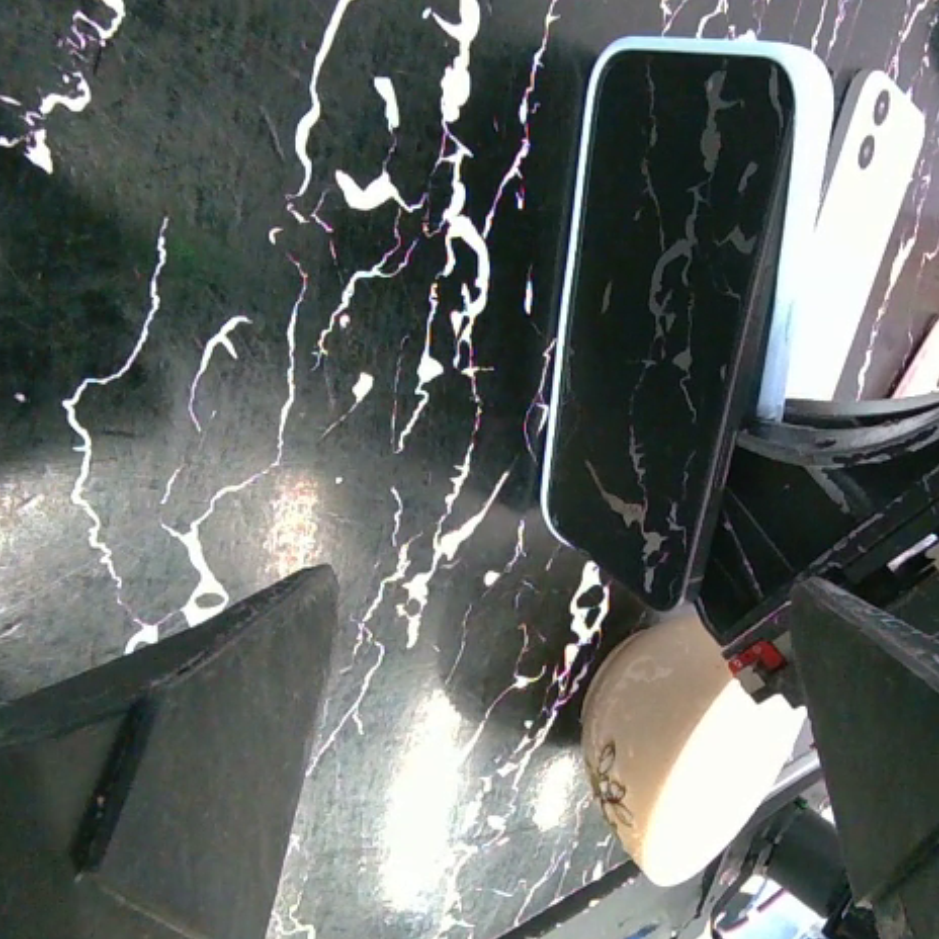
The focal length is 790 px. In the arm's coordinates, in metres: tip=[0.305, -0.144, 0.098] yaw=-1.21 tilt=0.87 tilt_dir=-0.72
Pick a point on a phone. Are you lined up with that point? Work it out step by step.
Phone: pixel (703, 148)
Where the gripper would land if it went straight down: (320, 448)
Gap right in the image: about 0.072 m
Gap up in the image: about 0.071 m
Image right, in the arm's axes = (cos(yaw), sin(yaw)) = (cos(-1.21), sin(-1.21)) = (0.353, -0.936)
Image up, in the arm's axes = (-sin(yaw), cos(yaw)) = (0.936, 0.353)
Move = gap right * image right + gap up * image up = 0.072 * (0.353, -0.936) + 0.071 * (0.936, 0.353) = (0.092, -0.042) m
Goal = tip + move = (0.305, -0.144) + (0.092, -0.042) = (0.397, -0.186) m
Distance to move = sqrt(0.092^2 + (-0.042)^2) = 0.101 m
Lined up (within 0.02 m)? 0.101 >= 0.02, so no
